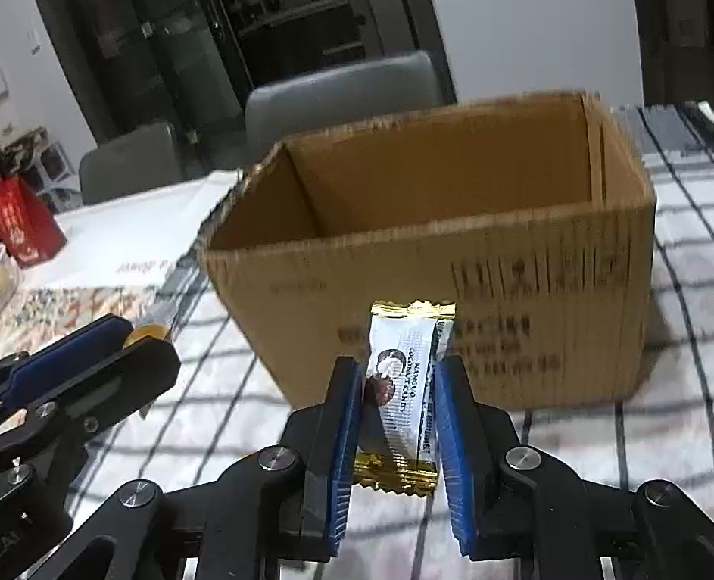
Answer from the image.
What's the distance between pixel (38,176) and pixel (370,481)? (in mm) 2325mm
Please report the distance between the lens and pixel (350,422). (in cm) 10.0cm
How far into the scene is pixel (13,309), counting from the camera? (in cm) 70.0cm
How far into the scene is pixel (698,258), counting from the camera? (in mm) 310mm
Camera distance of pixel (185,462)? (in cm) 33.7cm
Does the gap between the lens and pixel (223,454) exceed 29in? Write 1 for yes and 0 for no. 0
